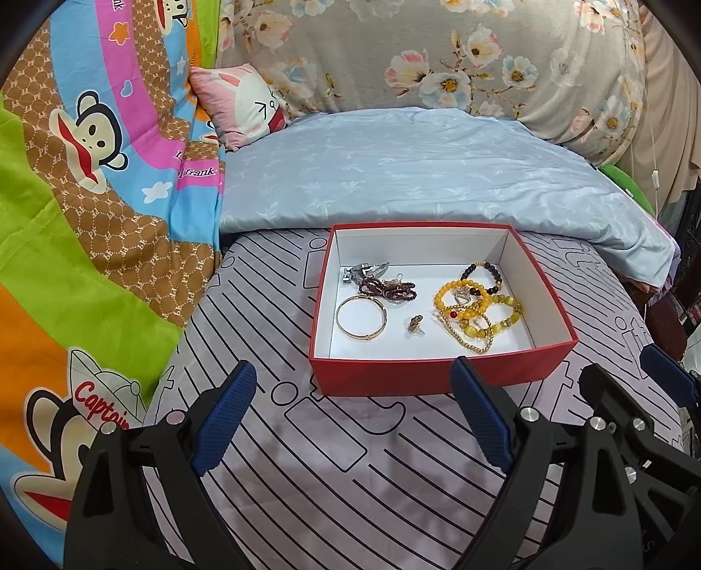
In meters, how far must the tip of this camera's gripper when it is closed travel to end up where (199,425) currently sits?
0.08

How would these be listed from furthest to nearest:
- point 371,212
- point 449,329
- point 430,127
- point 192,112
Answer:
point 430,127
point 192,112
point 371,212
point 449,329

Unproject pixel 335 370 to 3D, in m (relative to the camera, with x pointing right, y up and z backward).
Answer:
(-0.011, -0.063, -0.192)

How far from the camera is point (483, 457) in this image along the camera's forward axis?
6.82 inches

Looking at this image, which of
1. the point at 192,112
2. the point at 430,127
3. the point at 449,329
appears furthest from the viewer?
the point at 430,127

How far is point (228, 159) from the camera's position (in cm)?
66.6

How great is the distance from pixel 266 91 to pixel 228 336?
0.94 meters

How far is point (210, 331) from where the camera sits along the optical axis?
0.29 m

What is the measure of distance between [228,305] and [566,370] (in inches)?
16.00

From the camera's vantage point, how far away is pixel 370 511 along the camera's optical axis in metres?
0.15

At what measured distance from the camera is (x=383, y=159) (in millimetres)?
551

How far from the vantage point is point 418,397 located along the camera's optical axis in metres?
0.22

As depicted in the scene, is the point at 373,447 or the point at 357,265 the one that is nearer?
the point at 373,447

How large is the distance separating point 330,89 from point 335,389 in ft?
3.60

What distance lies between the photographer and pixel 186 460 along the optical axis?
1.98 inches

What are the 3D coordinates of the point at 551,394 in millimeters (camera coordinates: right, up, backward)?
(202, -110, -198)

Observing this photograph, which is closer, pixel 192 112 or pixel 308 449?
pixel 308 449

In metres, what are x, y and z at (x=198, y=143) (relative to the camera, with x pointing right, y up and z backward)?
(-0.408, 0.380, -0.565)

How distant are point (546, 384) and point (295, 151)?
71.5cm

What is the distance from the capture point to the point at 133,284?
0.980ft

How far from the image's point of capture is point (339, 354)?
0.26m

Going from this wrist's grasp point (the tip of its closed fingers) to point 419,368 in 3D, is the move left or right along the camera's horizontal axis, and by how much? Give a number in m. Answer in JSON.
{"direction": "right", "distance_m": 0.050}

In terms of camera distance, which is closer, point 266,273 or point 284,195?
point 266,273

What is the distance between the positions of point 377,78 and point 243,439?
115.9 cm

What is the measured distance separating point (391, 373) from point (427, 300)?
0.14 m

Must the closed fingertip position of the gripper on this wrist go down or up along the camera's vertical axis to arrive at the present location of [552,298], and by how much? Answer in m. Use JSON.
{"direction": "up", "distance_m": 0.022}

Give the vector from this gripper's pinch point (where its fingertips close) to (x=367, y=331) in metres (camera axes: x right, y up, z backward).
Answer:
(0.018, -0.014, -0.147)
